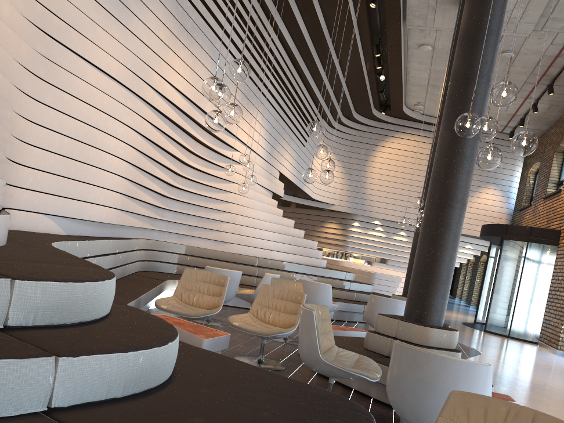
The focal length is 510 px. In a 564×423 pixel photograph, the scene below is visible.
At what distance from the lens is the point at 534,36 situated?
10.6 m

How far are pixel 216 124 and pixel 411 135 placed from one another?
14.1 m

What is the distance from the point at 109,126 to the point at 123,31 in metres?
0.95

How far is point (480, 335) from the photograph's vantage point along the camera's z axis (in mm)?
11821

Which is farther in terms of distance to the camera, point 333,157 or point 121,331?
point 333,157

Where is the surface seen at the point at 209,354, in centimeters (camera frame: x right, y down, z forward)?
(-38, 74, 259)

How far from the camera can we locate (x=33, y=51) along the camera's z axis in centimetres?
411

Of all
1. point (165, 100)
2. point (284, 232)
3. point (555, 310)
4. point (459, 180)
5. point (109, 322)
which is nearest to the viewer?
point (109, 322)

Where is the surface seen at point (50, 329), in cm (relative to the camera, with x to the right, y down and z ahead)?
(-82, 42, 177)

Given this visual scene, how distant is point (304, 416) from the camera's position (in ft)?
6.13

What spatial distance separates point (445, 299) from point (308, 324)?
1.67m

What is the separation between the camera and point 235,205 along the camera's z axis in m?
9.39

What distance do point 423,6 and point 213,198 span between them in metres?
5.25

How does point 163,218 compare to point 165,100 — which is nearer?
point 165,100

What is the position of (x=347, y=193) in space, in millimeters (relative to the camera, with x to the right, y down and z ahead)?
(2155, -578, 17105)

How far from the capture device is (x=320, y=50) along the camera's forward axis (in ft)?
38.6

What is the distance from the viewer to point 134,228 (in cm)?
740

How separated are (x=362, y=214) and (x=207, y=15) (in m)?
10.9

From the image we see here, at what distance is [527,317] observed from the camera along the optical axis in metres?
12.2

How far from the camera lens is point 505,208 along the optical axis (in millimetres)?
17082

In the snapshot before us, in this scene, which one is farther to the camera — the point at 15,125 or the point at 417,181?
the point at 417,181

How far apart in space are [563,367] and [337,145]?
33.1 ft

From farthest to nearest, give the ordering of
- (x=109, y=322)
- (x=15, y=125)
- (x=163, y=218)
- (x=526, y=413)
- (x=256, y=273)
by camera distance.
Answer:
1. (x=256, y=273)
2. (x=163, y=218)
3. (x=15, y=125)
4. (x=109, y=322)
5. (x=526, y=413)
